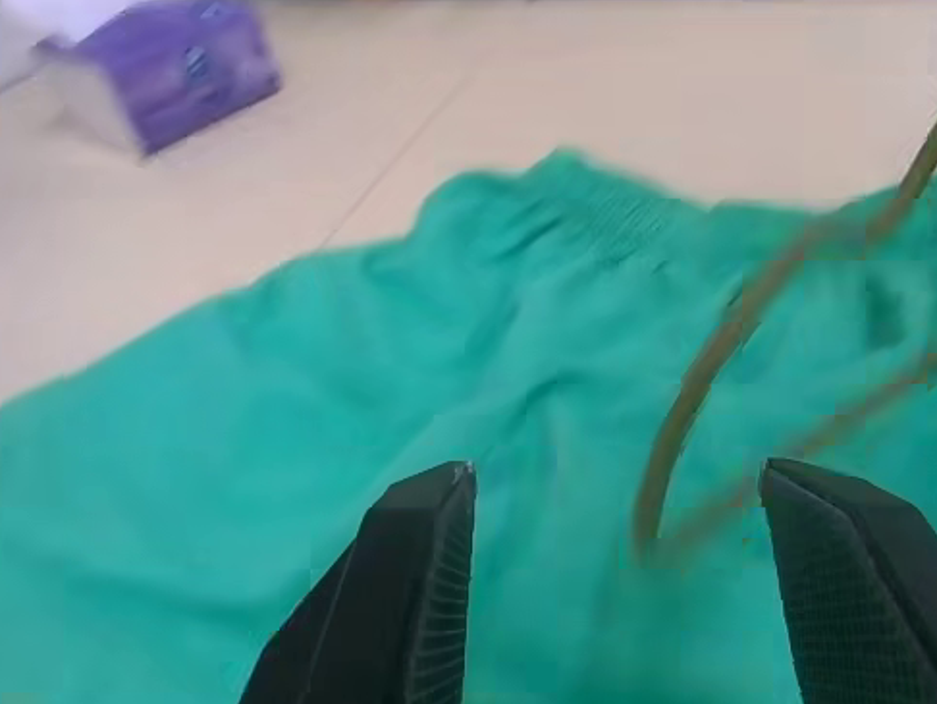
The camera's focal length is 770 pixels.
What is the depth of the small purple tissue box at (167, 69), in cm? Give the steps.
Physical size ≈ 14.0 cm
Edge pixels: (70, 107), (261, 33)
Size in the image = √((261 − 70)² + (107 − 33)²) = 205 px
Depth = focal length × physical size / size in the image = 770 × 14.0 / 205 = 52.6 cm
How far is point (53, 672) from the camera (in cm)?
21.7
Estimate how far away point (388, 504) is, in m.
0.084
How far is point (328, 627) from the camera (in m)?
0.068
